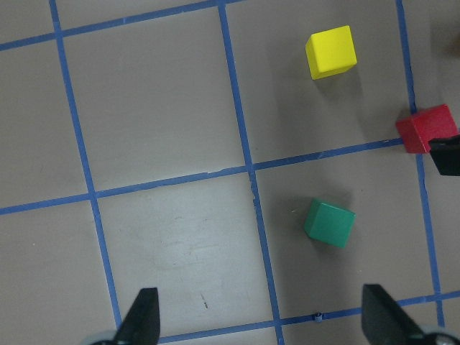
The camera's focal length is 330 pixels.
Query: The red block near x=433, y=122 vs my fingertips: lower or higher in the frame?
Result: higher
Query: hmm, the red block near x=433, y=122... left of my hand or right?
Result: right
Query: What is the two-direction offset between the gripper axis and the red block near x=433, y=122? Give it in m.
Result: 0.240 right, 0.092 up
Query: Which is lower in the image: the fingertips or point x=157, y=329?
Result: point x=157, y=329
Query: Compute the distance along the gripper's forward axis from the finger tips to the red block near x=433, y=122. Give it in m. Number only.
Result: 0.274
